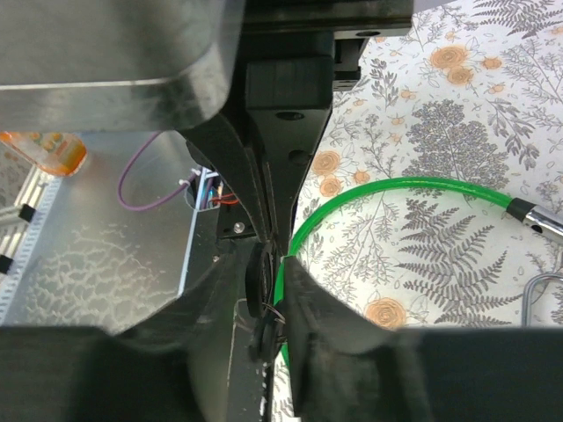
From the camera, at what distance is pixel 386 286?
0.39 metres

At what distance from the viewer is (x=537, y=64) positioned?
46.6 cm

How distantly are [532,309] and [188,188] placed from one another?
447 millimetres

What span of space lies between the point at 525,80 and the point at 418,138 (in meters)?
0.14

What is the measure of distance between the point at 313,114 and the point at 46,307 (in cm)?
60.9

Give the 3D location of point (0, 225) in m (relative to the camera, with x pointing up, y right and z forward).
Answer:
(-0.028, -0.544, 0.700)

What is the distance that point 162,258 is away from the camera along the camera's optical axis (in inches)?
20.53

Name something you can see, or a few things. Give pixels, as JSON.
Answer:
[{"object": "black key heads", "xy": [261, 288]}]

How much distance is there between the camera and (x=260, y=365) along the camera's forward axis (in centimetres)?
39.6

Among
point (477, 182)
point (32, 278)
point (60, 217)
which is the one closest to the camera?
point (477, 182)

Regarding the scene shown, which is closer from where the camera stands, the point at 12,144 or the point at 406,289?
the point at 406,289

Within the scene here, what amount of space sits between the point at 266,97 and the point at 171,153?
0.57 m

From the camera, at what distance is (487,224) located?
389 mm

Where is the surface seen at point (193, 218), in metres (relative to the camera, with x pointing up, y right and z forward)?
(-0.011, -0.126, 0.538)

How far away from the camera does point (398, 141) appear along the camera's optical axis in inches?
18.94

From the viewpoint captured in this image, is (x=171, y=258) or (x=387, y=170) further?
(x=171, y=258)

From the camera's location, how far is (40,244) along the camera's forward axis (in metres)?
0.64

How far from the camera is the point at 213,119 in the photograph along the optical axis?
109mm
